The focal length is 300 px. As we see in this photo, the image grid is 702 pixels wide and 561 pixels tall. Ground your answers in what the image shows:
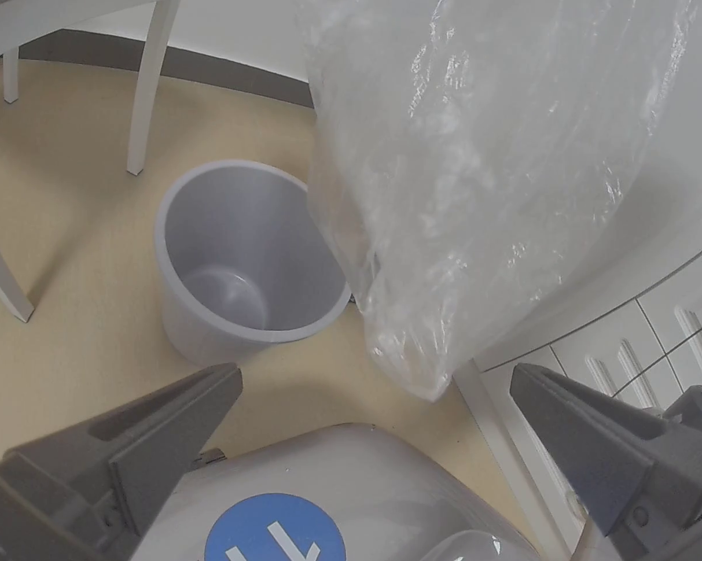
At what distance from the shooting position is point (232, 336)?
0.877 ft

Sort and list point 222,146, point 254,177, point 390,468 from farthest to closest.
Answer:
point 222,146, point 254,177, point 390,468

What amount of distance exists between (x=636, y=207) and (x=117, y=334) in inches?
33.06

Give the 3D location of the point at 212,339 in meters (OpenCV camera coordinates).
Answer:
(-0.140, 0.062, 0.293)

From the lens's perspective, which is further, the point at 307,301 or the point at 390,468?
the point at 307,301

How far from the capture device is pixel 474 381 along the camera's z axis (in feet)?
2.177

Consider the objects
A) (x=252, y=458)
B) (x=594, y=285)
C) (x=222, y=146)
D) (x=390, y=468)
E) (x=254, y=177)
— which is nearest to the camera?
(x=252, y=458)

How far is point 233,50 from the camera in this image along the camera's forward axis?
0.661 metres

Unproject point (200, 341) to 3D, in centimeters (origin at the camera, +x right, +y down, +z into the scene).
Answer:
(-16.7, 7.2, 32.1)

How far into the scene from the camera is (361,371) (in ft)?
1.953

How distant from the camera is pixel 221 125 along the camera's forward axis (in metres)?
0.685

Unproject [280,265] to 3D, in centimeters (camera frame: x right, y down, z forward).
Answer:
(-11.4, -2.3, 48.1)

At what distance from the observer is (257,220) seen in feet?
1.425

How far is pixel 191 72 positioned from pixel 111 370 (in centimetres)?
78.5

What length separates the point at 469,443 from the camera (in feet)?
2.071

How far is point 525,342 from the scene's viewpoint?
554 mm

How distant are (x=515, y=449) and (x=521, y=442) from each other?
0.030 m

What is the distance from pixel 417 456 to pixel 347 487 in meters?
0.104

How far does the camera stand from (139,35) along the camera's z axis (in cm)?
50.4

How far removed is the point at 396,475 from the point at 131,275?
0.462m

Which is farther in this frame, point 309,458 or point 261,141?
point 261,141

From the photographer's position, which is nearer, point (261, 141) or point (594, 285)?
point (594, 285)

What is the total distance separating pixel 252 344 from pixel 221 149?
1.842 ft
